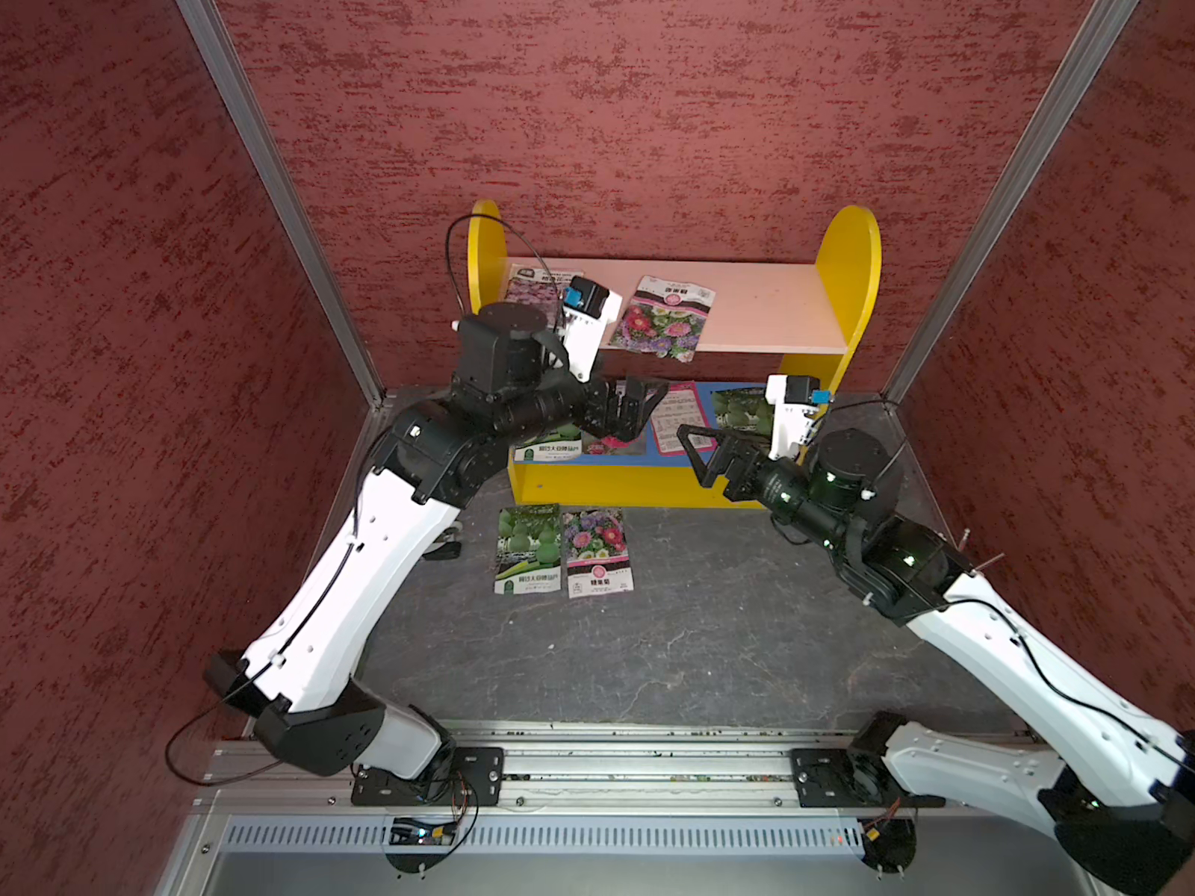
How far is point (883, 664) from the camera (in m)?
0.860
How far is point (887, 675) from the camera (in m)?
0.849
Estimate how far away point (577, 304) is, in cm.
50.2
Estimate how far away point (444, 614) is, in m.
0.913
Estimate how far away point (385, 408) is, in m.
1.240
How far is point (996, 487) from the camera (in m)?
0.948
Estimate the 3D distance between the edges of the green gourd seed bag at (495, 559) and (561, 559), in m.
0.117
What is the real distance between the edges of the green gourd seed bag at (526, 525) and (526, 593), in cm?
12.7
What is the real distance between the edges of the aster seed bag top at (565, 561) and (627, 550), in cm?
11.4
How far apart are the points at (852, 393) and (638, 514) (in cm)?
59.8
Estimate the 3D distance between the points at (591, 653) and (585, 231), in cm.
72.0
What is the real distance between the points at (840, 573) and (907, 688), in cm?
50.1
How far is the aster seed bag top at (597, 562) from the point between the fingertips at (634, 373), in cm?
44.8
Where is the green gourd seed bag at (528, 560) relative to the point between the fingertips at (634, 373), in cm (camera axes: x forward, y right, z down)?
34.9, -17.4, 28.8
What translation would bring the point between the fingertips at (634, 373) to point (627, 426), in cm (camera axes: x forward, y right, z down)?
-8.0, -1.1, 6.3
